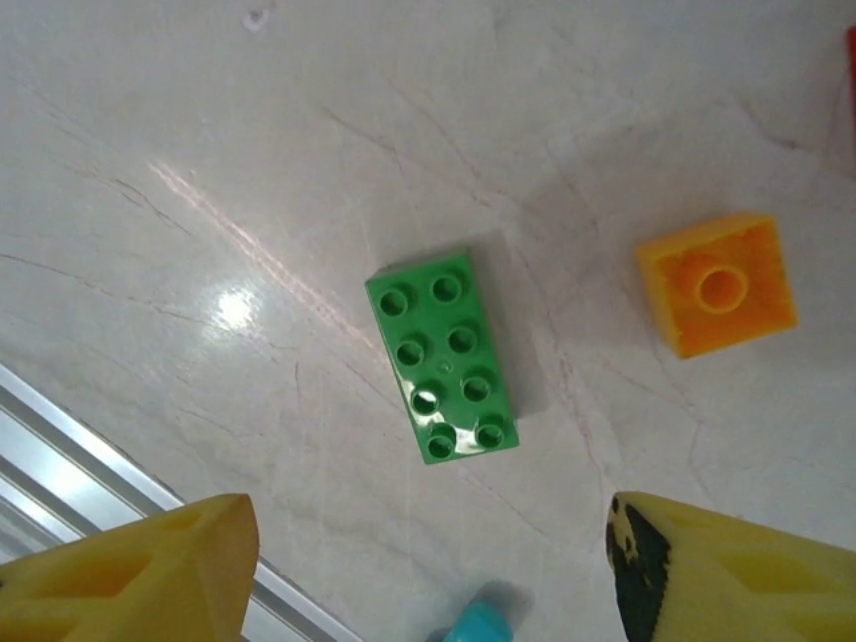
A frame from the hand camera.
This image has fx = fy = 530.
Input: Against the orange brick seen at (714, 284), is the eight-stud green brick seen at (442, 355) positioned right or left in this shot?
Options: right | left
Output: left
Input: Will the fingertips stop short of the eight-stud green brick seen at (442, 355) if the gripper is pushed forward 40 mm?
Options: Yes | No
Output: Yes
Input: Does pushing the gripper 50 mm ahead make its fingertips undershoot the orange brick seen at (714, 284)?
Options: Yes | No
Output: Yes
